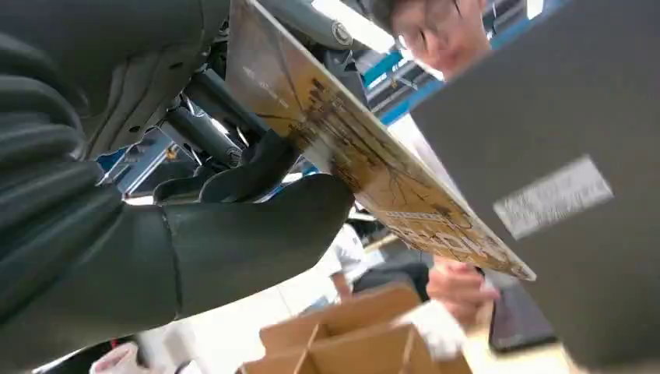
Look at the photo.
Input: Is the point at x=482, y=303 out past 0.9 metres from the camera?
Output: No.
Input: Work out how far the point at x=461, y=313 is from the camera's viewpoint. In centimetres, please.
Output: Roughly 40.5 centimetres.
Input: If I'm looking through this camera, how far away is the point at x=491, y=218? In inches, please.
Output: Roughly 9.5 inches.
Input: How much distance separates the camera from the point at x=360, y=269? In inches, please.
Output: Roughly 58.3 inches.
